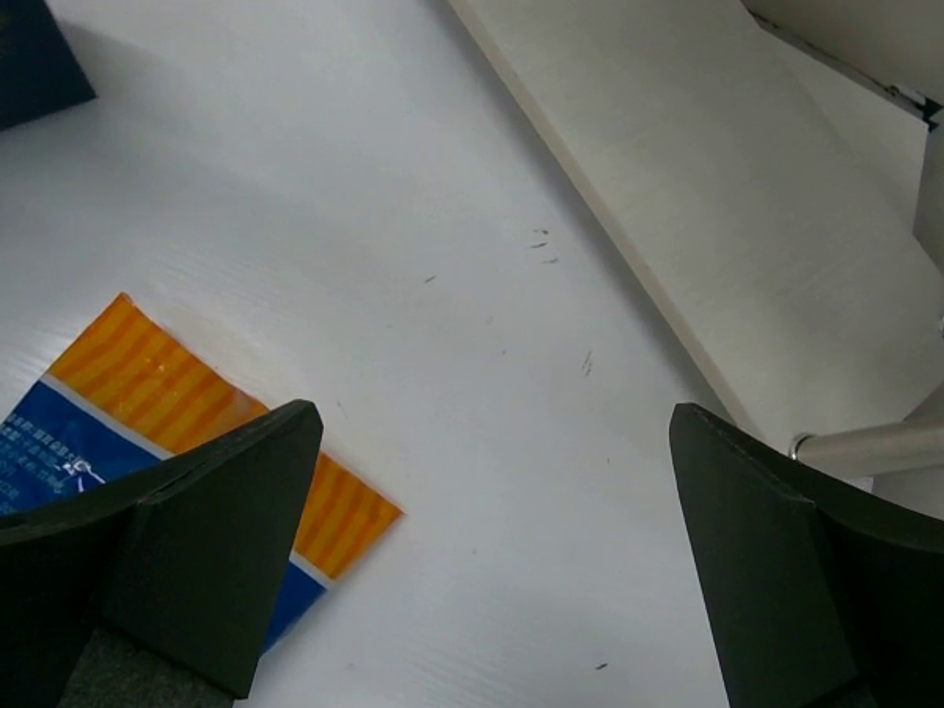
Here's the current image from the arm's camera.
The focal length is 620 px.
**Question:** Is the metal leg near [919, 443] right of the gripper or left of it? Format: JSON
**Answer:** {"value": "right"}

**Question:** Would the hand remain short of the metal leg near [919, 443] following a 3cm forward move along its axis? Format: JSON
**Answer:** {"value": true}

